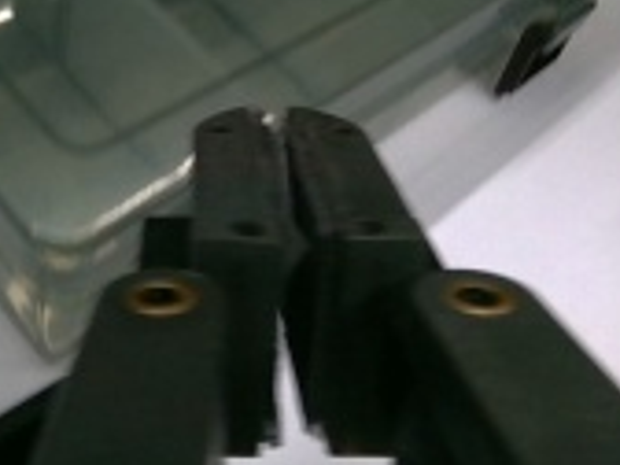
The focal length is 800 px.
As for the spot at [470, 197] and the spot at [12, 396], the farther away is the spot at [470, 197].
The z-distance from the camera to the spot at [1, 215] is 11.8 cm.
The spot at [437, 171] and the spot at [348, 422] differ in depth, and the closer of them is the spot at [348, 422].
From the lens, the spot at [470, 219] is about 20.4 cm away.
